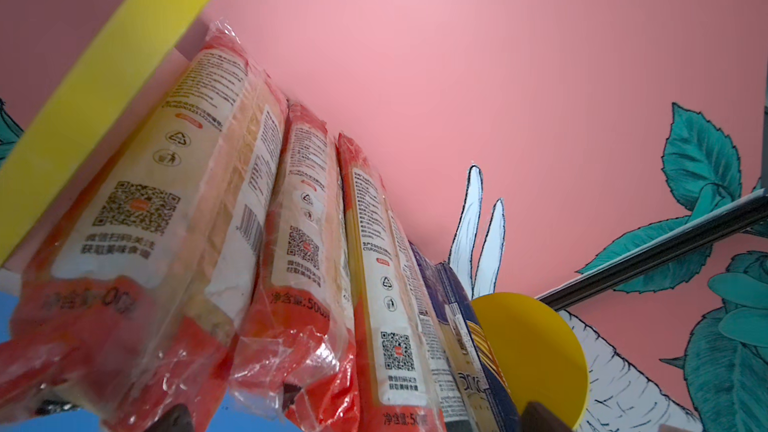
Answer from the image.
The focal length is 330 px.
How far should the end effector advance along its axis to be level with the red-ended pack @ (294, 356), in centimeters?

4.3 cm ahead.

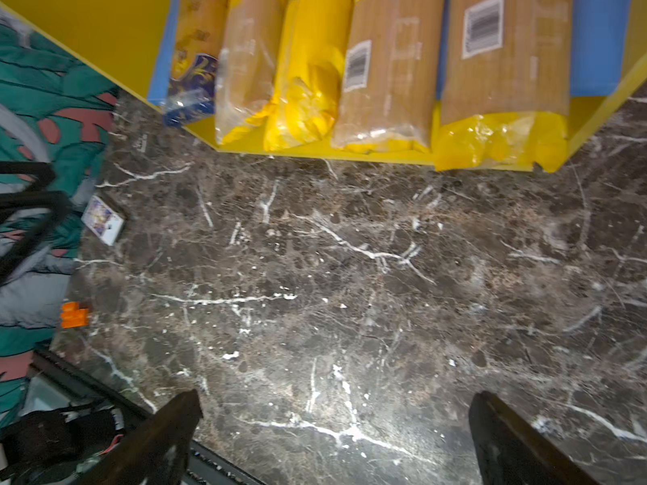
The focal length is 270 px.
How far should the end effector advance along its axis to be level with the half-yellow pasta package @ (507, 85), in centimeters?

14.6 cm ahead.

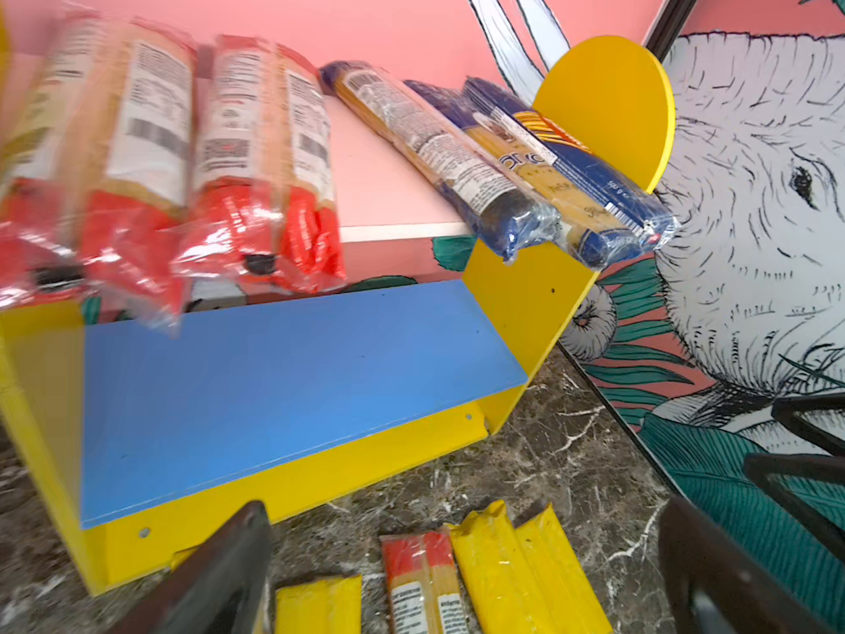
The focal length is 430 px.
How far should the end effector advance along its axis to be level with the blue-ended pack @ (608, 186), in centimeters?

31.7 cm ahead.

